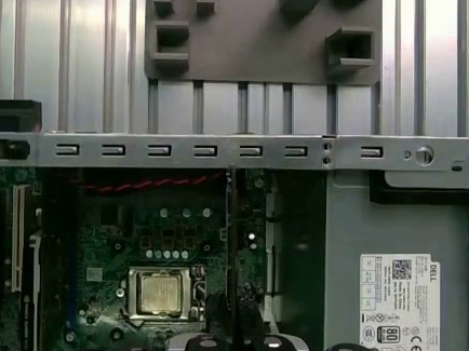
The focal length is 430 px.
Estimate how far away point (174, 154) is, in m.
0.206
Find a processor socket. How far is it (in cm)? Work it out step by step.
Location: (158, 288)
Endpoints: (128, 293), (190, 293)
Size in pixels = 190 − 128 = 62 px
Real size ≈ 5.2 cm
Depth = focal length × real size ÷ size in pixels = 430 × 5.2 ÷ 62 = 36.1 cm
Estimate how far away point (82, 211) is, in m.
0.360
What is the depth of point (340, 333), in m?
0.222
